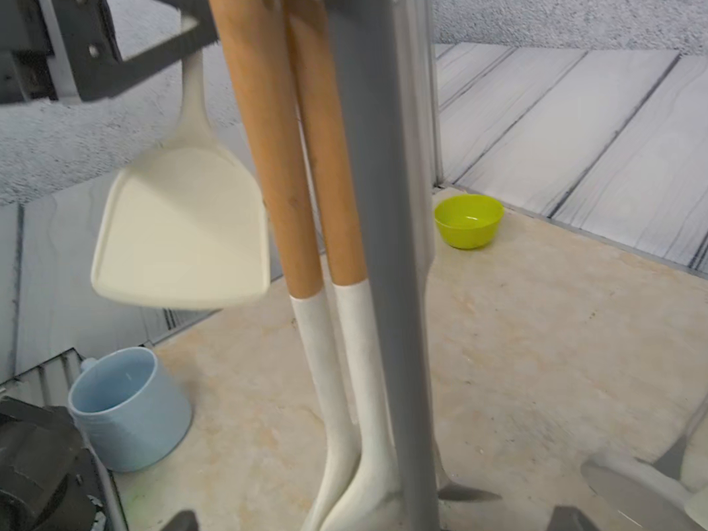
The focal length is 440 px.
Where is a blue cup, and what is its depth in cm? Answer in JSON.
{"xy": [129, 405], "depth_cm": 43.9}
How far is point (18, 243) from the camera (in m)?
0.55
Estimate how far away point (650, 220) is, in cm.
63.8
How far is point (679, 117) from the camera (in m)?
0.58
